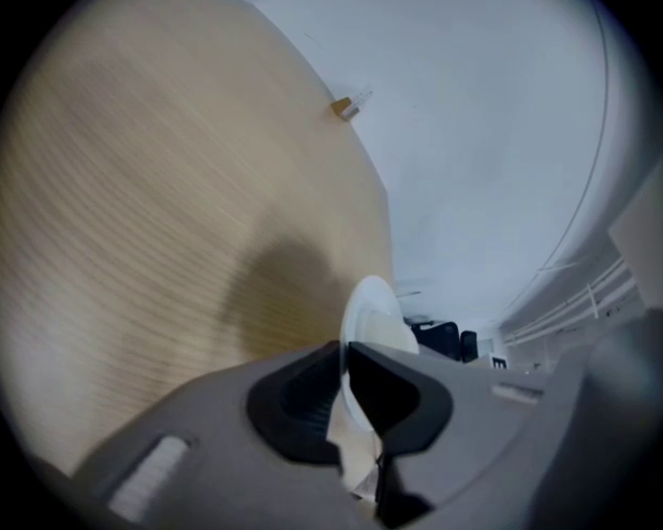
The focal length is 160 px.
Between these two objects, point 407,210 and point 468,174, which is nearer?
point 468,174

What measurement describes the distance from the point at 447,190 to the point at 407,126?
0.36 metres

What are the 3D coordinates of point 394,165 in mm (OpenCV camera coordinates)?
(267, -427, 604)

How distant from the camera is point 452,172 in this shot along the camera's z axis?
1.800ft

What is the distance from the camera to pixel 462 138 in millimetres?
423

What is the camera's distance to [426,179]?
0.61m

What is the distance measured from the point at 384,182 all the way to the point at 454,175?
12.69 inches

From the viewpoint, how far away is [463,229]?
2.538 ft

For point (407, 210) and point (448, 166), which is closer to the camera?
point (448, 166)

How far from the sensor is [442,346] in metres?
1.12

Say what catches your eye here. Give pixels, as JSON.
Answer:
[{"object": "plate", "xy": [372, 308]}]

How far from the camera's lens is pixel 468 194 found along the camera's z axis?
60.5 centimetres

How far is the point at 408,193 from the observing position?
696 millimetres

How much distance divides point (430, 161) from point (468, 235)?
0.55 metres

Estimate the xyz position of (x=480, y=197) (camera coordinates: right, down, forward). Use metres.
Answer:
(0.733, -0.334, 0.594)

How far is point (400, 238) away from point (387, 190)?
353mm

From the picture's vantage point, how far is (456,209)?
690 mm
